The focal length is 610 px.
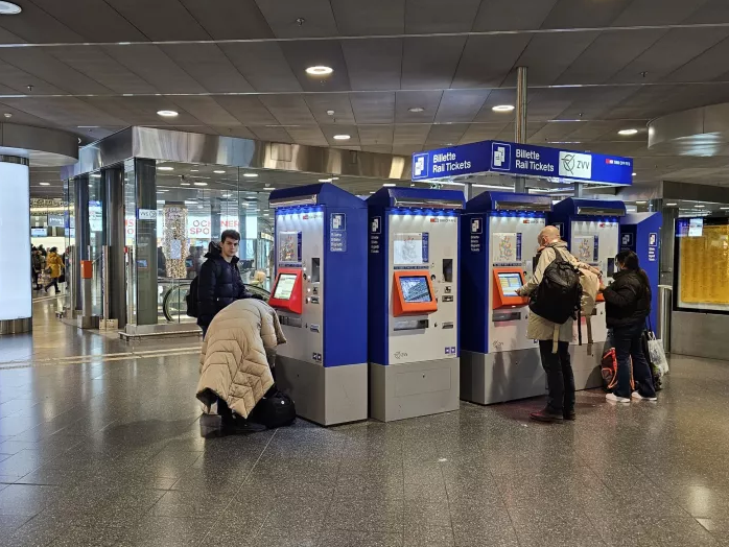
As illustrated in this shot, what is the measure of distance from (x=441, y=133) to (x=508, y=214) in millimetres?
5191

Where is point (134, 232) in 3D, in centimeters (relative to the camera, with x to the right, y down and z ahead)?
(-411, -74, 1063)

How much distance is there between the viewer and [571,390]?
5793 mm

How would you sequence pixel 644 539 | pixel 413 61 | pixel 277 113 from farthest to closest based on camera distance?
pixel 277 113
pixel 413 61
pixel 644 539

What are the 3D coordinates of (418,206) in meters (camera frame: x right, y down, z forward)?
(0.49, -0.62, 5.66)

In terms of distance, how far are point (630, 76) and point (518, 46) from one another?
2004mm

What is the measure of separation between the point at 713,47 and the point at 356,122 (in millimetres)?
5302

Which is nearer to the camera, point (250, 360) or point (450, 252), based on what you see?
point (250, 360)

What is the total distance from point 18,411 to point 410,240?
13.5ft

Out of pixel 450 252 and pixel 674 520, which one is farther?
pixel 450 252

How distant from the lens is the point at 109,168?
11.7 metres

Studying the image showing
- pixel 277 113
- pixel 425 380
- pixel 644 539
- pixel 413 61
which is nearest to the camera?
pixel 644 539

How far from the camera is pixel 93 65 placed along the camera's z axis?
6.85 meters

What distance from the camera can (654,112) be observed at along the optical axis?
31.4 feet

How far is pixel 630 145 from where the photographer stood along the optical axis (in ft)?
40.9

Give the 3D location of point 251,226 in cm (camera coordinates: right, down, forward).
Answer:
(-236, -99, 1252)

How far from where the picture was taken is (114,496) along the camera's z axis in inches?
147

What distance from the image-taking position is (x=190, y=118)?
9.87 meters

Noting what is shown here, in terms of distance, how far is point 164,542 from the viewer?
3142 mm

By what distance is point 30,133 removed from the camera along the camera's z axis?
1037 centimetres

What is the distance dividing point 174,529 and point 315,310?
2.43 metres

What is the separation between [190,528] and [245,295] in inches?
115

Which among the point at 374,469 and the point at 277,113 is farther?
the point at 277,113
